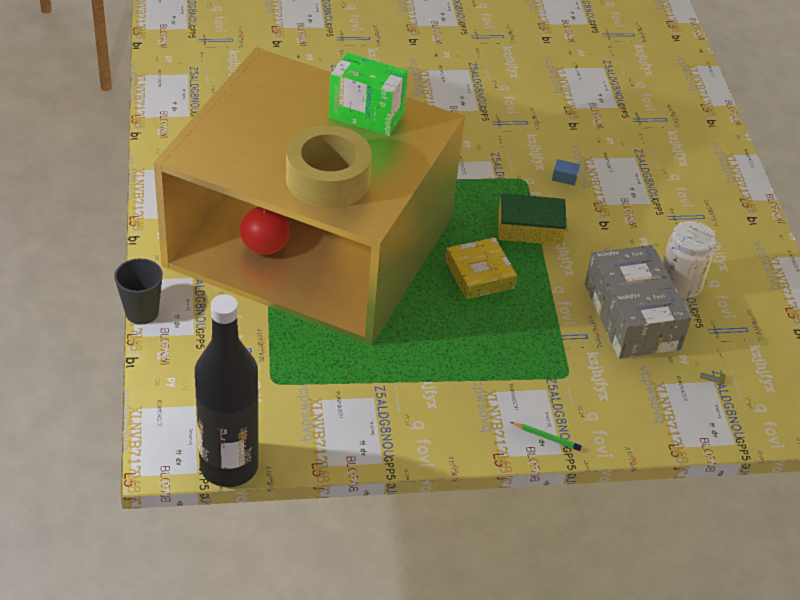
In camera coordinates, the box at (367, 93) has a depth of 6 feet.
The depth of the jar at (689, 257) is 7 feet.
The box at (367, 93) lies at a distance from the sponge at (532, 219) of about 1 foot.
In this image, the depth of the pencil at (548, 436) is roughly 6 feet.
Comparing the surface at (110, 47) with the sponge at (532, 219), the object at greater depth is the surface at (110, 47).
